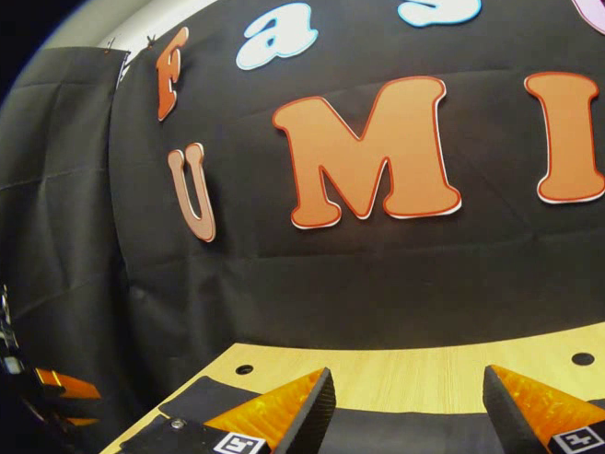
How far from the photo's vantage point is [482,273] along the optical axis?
52.1 cm

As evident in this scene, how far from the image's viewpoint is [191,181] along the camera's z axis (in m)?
0.86

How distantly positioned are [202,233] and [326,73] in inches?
23.00

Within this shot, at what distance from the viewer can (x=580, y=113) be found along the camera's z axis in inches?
13.32

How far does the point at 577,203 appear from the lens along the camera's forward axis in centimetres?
38.9

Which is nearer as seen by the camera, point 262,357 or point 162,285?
point 262,357

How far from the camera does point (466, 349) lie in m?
0.57

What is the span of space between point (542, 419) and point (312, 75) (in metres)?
0.73

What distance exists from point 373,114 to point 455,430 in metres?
0.69

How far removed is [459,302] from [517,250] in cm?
18.8

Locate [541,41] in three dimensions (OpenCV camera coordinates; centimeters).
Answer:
(43.6, -46.8, 34.2)

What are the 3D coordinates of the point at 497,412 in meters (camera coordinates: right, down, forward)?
(0.080, 0.098, 0.087)

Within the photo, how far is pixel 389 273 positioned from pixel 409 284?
0.05 meters

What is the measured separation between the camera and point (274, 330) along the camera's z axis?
840mm

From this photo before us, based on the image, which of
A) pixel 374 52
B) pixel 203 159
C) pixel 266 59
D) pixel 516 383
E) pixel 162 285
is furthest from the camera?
pixel 162 285

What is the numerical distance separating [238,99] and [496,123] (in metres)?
0.62

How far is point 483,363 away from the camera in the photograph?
1.620 feet

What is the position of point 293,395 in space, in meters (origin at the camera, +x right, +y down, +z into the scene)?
(-0.011, 0.088, 0.119)

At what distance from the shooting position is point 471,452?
262mm

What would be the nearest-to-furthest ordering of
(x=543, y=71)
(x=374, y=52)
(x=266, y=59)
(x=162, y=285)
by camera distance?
(x=543, y=71) → (x=374, y=52) → (x=266, y=59) → (x=162, y=285)

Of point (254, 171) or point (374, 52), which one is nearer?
point (374, 52)

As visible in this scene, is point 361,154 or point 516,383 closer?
point 516,383

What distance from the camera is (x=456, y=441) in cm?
30.1
